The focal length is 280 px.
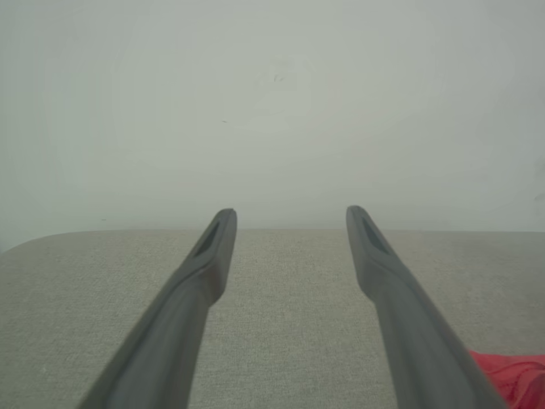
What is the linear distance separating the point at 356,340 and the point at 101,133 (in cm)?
59.8

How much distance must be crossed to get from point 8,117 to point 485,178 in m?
1.07

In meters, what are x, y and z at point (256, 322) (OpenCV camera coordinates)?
(-0.016, 0.121, 0.292)

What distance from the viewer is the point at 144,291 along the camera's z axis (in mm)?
339

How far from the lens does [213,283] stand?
84 millimetres

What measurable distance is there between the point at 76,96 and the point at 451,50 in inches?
30.05

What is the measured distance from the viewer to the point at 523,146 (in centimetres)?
62.4

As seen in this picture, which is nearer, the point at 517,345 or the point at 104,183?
the point at 517,345

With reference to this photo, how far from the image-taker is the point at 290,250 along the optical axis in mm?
429

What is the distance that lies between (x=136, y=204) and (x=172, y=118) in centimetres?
21.3

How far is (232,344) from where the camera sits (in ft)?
0.89

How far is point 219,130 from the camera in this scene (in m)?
0.59

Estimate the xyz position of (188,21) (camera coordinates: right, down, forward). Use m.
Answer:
(-0.153, -0.334, 0.510)

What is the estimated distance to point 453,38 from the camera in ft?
1.73

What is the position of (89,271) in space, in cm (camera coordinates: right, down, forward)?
(-23.0, 8.5, 37.8)

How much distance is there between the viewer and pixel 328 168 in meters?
0.63

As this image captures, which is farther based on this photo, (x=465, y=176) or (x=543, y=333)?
(x=465, y=176)

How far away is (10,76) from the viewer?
542 millimetres

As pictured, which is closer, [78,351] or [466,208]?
[78,351]

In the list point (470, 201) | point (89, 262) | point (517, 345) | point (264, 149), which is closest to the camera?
point (517, 345)

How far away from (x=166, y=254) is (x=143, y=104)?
32.2cm

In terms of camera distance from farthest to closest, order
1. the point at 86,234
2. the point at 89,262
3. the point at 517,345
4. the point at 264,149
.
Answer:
1. the point at 264,149
2. the point at 86,234
3. the point at 89,262
4. the point at 517,345

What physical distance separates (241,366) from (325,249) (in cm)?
22.0
